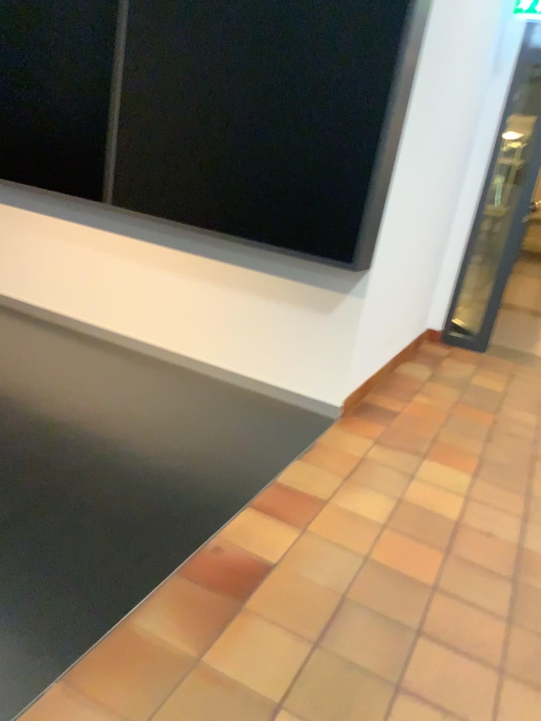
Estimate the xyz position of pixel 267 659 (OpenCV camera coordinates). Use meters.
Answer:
(-0.01, 0.86, 1.68)

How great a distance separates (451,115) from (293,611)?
134 inches

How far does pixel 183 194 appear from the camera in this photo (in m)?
3.15

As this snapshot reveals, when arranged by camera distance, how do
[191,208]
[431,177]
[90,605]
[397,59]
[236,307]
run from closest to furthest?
[90,605] < [397,59] < [191,208] < [236,307] < [431,177]

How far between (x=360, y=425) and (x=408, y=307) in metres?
1.37

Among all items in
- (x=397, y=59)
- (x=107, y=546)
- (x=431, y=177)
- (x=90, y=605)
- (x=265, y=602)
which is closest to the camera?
(x=90, y=605)

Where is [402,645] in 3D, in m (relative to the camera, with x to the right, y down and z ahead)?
(0.41, 0.89, 1.82)

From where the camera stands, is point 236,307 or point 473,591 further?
point 236,307

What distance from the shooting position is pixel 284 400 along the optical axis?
343cm

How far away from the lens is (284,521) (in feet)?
7.76

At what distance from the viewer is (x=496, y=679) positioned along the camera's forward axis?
5.77 ft

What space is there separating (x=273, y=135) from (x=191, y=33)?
0.67 meters

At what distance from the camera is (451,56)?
11.7ft

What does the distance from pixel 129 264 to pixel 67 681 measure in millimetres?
2603

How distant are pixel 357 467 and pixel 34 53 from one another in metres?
2.91

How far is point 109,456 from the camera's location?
2.61 meters

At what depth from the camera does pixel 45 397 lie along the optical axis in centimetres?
308

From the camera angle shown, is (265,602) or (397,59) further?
(397,59)

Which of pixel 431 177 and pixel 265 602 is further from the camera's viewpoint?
pixel 431 177

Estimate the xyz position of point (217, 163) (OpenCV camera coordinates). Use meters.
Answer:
(-0.27, -0.96, 3.03)

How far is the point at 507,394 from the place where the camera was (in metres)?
4.30

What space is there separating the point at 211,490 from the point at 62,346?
1.82m

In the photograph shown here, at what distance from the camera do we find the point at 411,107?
2.98 metres
